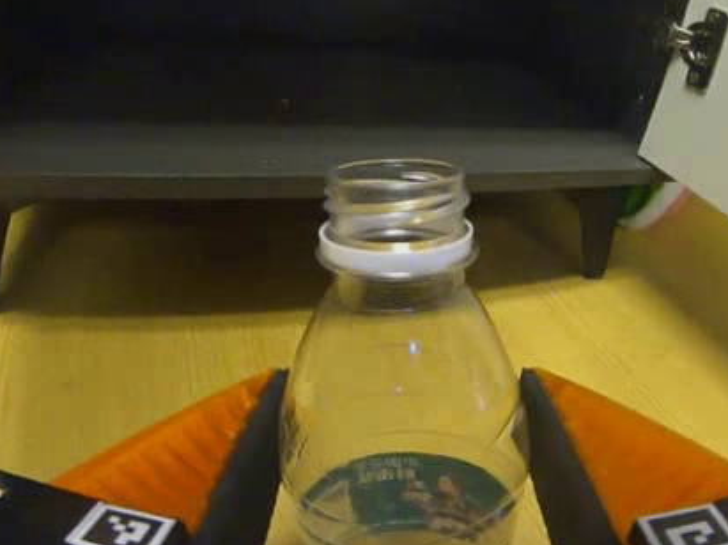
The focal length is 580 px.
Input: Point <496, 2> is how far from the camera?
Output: It's roughly 20.0 inches from the lens.
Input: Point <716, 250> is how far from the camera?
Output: It's roughly 18.5 inches from the lens.
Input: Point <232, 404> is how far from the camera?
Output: It's roughly 5.7 inches from the lens.
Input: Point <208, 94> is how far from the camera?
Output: It's roughly 13.7 inches from the lens.
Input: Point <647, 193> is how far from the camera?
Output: It's roughly 17.5 inches from the lens.
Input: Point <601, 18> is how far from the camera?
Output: It's roughly 14.4 inches from the lens.
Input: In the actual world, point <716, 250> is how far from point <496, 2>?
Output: About 14.4 inches apart.
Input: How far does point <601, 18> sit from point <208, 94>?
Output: Best guess: 12.0 inches.
